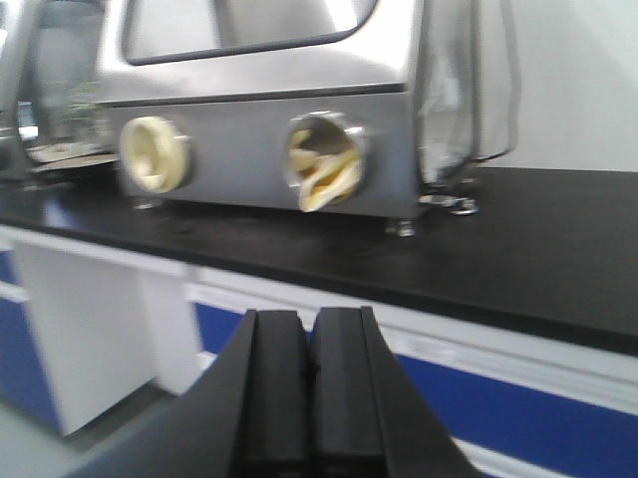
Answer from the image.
[request] Need to know the nearer one: the spot at <498, 235> or the spot at <288, 228>.
[reply] The spot at <498, 235>.
[request] So which is further, the spot at <240, 163> or the spot at <272, 355>?
[reply] The spot at <240, 163>.
[request] Tell me the distance between the spot at <240, 163> and the spot at <251, 305>. Report lengths in mm. A rough figure will do.
[reply] Around 270 millimetres.
[request] Not the pixel distance, the real one: how far is the spot at <272, 355> from the spot at <291, 142>? Report lengths in mm. A rough figure will do.
[reply] Around 703 millimetres.
